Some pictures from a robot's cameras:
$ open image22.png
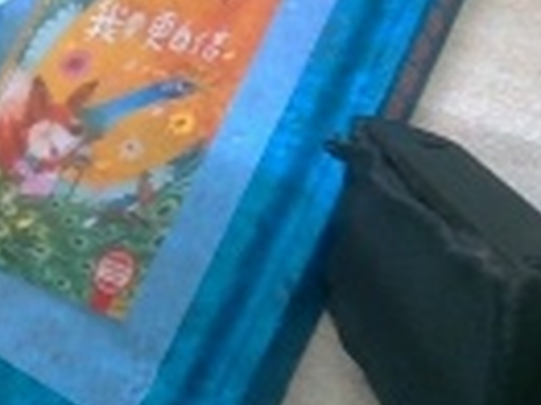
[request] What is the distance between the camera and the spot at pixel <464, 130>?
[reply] Around 0.125 meters.
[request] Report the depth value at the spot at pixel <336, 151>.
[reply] Depth: 0.102 meters.
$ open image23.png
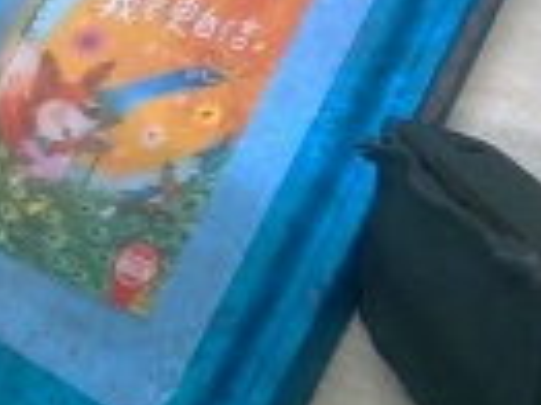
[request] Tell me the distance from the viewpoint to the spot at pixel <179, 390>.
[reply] It's roughly 0.096 meters from the lens.
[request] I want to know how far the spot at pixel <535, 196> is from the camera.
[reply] The depth is 0.082 meters.
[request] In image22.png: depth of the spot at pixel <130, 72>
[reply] Roughly 0.126 meters.
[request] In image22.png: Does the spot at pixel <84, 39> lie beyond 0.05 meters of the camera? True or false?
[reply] true
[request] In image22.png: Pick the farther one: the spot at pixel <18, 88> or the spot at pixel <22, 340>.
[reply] The spot at pixel <18, 88> is further.
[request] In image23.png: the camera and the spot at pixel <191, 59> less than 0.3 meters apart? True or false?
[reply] true
